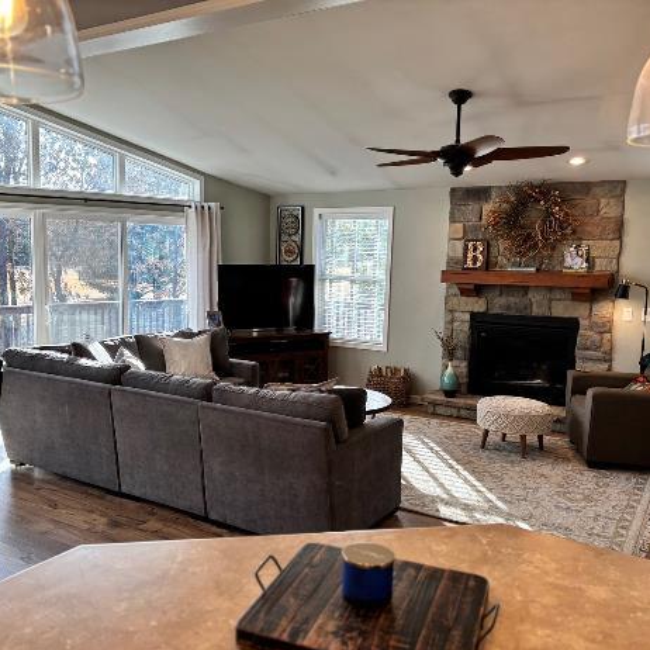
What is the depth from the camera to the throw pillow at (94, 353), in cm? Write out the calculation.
Edge pixels: (70, 347), (113, 356)
True span across the view ≈ 35.0 cm
Span in the image = sqrt((113 - 70)^2 + (356 - 347)^2) = 44 px
Focal length ≈ 670 px
Distance = focal length * true span / span in the image = 670 * 35.0 / 44 = 533.0 cm
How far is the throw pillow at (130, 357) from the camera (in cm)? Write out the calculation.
Edge pixels: (115, 357), (145, 367)
True span across the view ≈ 27.0 cm
Span in the image = sqrt((145 - 115)^2 + (367 - 357)^2) = 32 px
Distance = focal length * true span / span in the image = 670 * 27.0 / 32 = 565.3 cm
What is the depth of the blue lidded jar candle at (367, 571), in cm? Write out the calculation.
Edge pixels: (367, 542), (367, 606)
True span across the view ≈ 11.1 cm
Span in the image = 606 - 542 = 64 px
Distance = focal length * true span / span in the image = 670 * 11.1 / 64 = 116.2 cm
